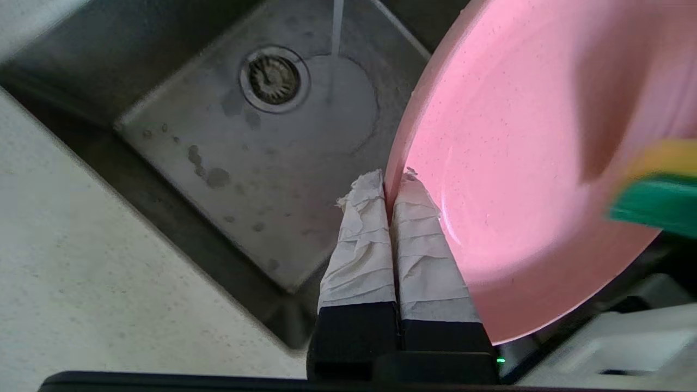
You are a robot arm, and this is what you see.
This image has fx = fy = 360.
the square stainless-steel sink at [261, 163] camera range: 56.7 cm
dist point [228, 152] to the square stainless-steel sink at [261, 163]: 5.3 cm
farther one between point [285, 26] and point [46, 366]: point [285, 26]
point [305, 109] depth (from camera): 58.7 cm
